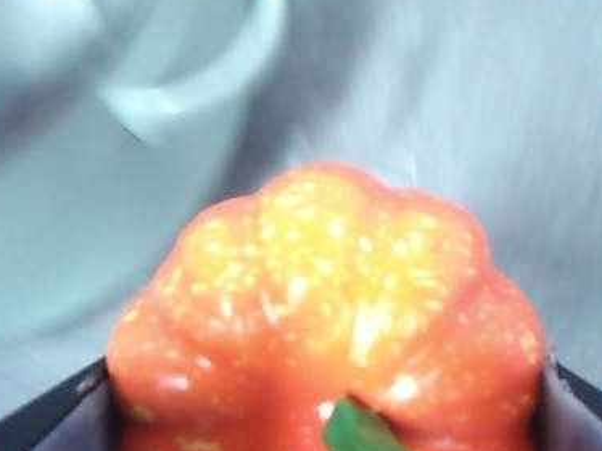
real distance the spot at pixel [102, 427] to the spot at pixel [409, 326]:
2.2 inches
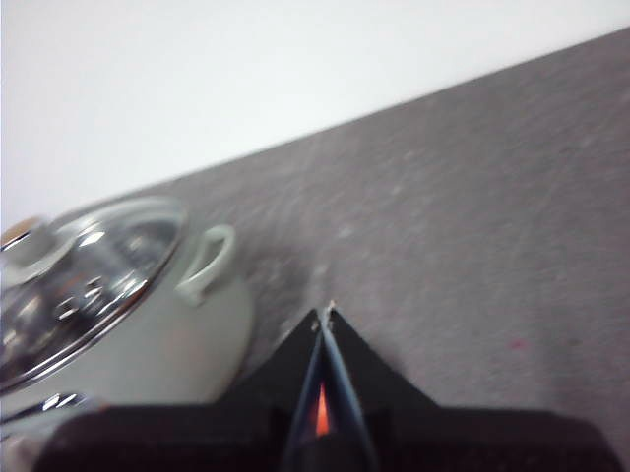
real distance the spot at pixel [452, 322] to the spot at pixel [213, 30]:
24.4 inches
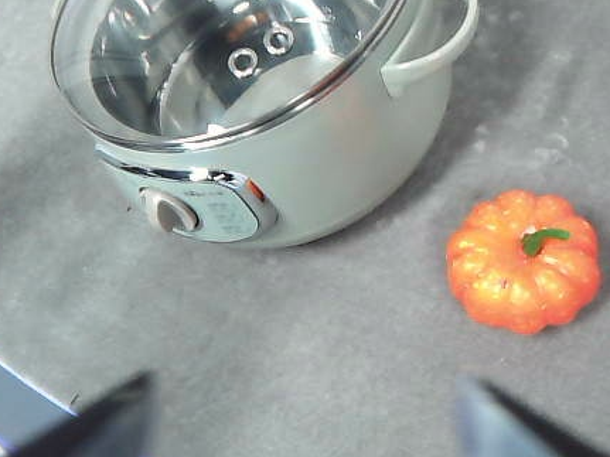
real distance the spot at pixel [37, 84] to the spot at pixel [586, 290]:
21.6 inches
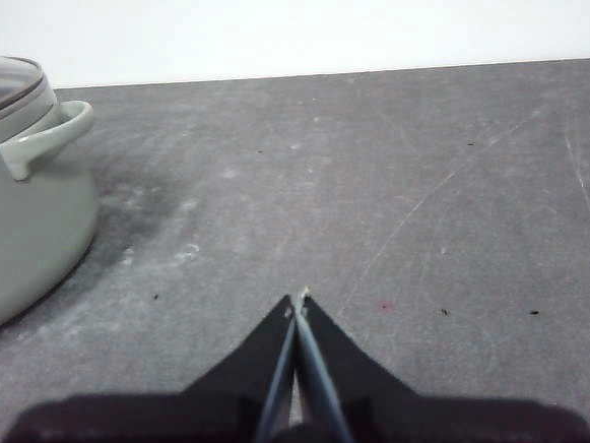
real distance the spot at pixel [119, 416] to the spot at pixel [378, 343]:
9.2 inches
